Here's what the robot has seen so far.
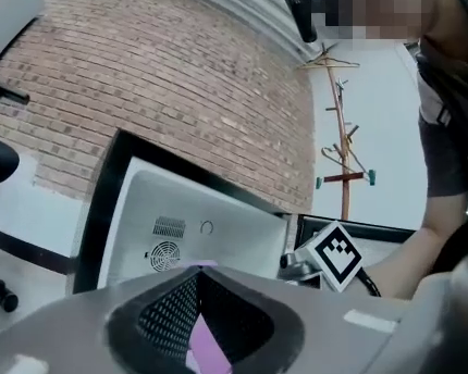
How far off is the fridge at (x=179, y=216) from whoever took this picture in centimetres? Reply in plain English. 40.5 cm.
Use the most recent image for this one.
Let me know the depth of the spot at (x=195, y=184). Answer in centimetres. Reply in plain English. Roughly 19.1 cm.
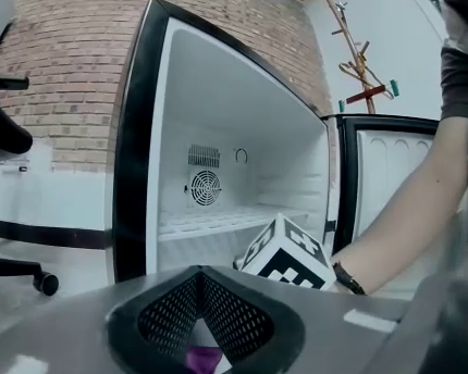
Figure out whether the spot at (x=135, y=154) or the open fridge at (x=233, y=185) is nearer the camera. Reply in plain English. It's the spot at (x=135, y=154).
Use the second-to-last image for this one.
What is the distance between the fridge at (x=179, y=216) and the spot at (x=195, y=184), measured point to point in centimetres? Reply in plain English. Just about 24.8 cm.
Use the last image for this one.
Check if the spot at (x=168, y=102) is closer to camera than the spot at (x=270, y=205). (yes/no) yes
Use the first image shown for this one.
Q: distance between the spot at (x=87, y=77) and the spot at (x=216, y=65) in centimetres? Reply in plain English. Estimated: 86.8 cm.
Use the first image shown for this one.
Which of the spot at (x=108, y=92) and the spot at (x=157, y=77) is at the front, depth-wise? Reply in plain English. The spot at (x=108, y=92) is nearer.
